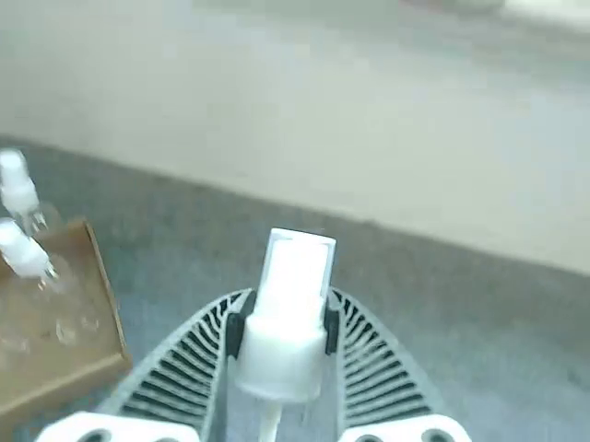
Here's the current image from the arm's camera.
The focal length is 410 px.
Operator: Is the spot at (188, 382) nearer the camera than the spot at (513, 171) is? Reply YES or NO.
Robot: YES
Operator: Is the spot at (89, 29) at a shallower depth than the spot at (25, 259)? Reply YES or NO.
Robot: NO
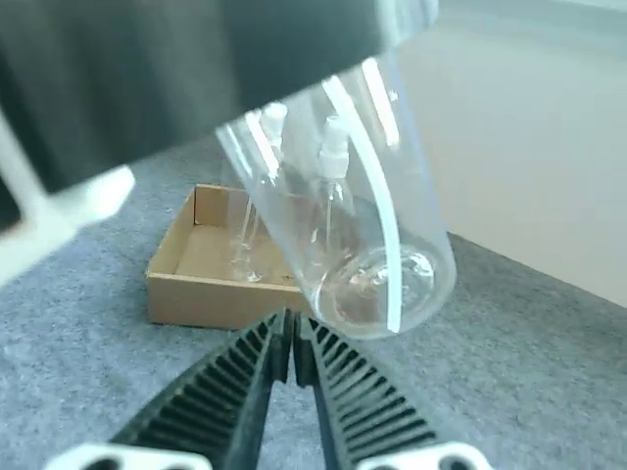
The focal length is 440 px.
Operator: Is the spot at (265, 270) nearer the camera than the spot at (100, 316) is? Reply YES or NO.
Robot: NO
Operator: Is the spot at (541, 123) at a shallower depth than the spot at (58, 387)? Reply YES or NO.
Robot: NO
